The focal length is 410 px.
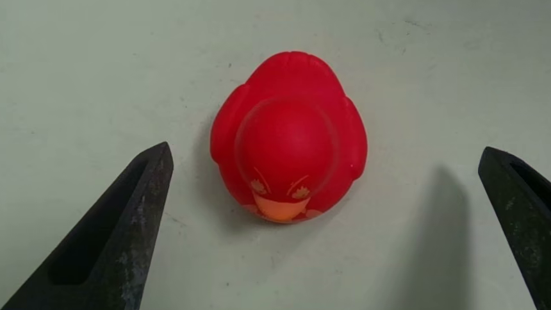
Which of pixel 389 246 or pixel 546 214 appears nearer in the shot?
pixel 546 214

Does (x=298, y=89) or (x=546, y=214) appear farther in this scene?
(x=298, y=89)

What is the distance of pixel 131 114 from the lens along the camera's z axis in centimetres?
14.5

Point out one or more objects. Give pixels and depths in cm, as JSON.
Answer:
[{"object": "red duck", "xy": [288, 137], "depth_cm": 9.6}]

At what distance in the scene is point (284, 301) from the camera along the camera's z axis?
12.4cm

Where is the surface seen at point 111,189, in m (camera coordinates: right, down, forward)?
(-0.038, 0.008, 0.098)

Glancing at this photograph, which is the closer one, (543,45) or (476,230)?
(476,230)

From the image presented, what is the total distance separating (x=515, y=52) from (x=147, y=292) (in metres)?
0.15

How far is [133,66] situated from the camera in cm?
15.1

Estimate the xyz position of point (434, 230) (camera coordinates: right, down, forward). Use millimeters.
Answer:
(51, 24, 129)

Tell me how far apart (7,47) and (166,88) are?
0.06m

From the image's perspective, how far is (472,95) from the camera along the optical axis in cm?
14.4

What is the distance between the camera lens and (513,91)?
14.4cm

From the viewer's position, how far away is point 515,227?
100 mm

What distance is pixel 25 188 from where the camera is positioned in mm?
137

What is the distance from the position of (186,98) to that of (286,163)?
0.213 feet

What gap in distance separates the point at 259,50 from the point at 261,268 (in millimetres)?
77

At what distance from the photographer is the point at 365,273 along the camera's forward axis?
0.13 m
